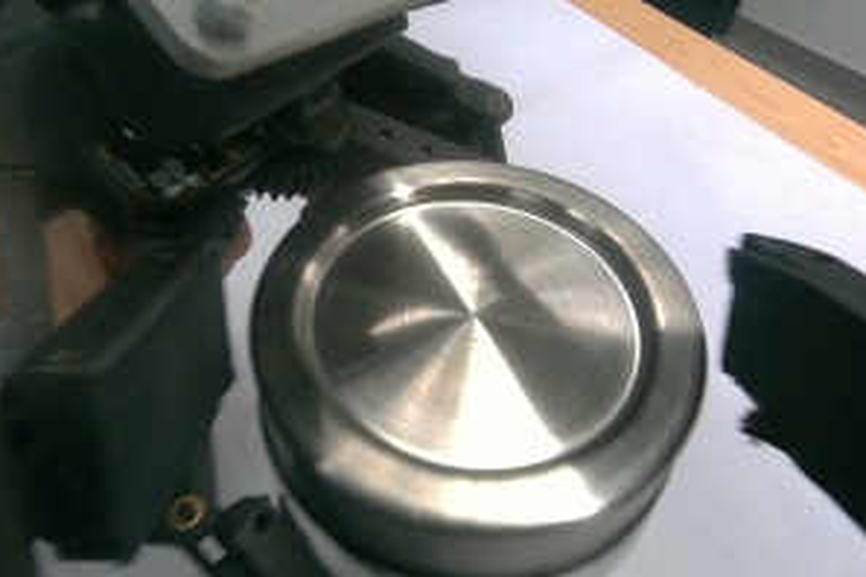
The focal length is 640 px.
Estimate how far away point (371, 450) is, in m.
0.088
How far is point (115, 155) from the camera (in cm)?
8.8
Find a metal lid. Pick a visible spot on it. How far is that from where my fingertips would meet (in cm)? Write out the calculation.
Where the fingertips would meet: at (468, 269), depth ~ 11.2 cm
Metal lid: at (476, 336), depth ~ 8.6 cm
Forward = object depth - fingertip depth = 8.6 - 11.2 = -2.6 cm
Right of the fingertips ~ -0.1 cm
Down from the fingertips ~ 0.8 cm
Straight-line distance = sqrt(forward**2 + right**2 + down**2) = sqrt((-2.6)**2 + (-0.1)**2 + 0.8**2) = 2.7 cm
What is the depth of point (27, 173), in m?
0.084
